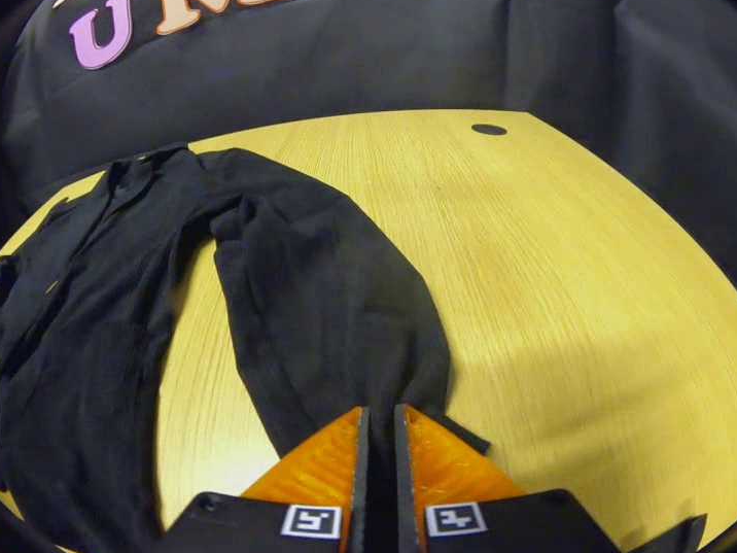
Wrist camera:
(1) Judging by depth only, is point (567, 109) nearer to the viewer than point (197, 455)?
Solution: No.
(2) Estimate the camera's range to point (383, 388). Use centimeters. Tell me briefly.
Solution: Depth: 14.3cm.
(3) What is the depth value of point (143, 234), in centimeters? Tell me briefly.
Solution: Estimated at 27.4cm.
